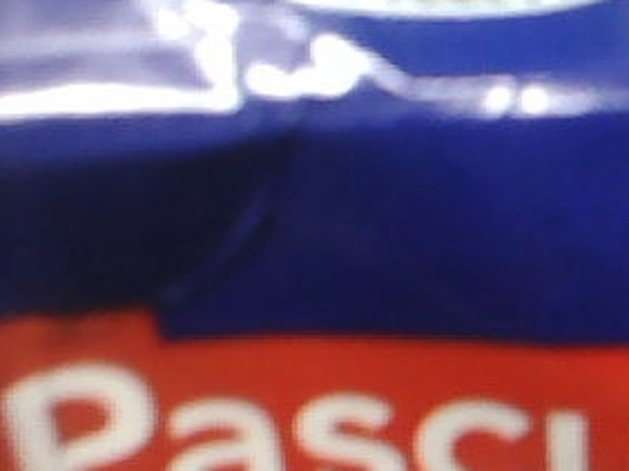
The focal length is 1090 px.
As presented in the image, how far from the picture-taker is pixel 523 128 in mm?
48

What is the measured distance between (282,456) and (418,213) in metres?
0.016

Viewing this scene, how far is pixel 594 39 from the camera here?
0.051 meters

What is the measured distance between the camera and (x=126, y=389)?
0.056m

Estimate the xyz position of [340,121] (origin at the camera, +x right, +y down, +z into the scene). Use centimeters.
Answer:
(0.1, -0.5, 4.9)

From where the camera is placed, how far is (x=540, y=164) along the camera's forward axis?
0.160 feet

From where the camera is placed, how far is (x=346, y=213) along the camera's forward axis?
5.1 cm

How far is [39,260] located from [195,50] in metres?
0.012

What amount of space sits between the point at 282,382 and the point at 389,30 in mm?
18

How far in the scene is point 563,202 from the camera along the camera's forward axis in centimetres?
4.9

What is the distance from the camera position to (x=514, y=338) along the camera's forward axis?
2.07 inches

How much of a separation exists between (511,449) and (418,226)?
0.014 meters

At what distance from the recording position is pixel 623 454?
55 millimetres

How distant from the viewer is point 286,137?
1.94 inches

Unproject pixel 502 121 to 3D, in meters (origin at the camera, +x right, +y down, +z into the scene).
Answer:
(0.008, -0.005, 0.048)

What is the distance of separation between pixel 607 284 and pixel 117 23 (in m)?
0.026

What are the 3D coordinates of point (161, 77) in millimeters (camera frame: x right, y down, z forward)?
(-7, -7, 51)
